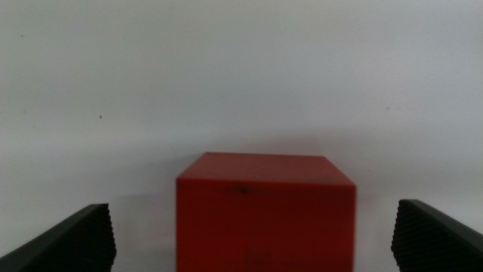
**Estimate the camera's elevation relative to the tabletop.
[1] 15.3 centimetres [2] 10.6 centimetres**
1

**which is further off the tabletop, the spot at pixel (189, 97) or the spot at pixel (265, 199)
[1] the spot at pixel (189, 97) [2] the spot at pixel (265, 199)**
2

